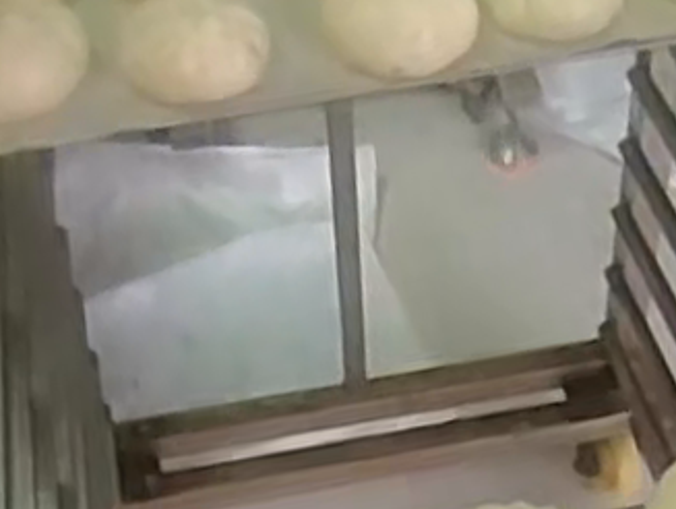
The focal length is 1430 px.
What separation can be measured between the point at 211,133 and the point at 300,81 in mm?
1308

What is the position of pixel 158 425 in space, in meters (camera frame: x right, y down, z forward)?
(-0.205, 0.194, 1.635)

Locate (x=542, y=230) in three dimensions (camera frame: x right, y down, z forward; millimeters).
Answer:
(311, -37, 2183)

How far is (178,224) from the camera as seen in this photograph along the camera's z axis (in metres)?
2.17

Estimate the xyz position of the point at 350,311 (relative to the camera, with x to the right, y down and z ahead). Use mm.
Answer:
(14, 64, 1618)

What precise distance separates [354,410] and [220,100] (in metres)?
0.94

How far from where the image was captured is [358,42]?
2.551 ft

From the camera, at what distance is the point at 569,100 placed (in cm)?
222.4

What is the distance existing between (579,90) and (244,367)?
674mm

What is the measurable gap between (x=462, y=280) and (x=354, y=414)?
547 mm

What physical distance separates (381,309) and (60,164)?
0.56 m

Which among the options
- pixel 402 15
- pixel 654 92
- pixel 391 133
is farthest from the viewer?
pixel 391 133

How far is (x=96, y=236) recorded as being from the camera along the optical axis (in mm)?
2210

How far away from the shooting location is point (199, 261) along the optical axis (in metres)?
2.09

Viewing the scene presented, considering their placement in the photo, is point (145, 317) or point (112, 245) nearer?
point (145, 317)

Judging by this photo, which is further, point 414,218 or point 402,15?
point 414,218

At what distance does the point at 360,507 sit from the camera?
1.70m

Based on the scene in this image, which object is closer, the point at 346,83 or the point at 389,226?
the point at 346,83

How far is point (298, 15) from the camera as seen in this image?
86.1 cm

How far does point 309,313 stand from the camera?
2141mm

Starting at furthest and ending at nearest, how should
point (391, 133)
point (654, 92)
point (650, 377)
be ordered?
point (391, 133) → point (650, 377) → point (654, 92)

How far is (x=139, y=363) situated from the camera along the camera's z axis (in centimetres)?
187.5

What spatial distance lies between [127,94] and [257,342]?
1.36 metres
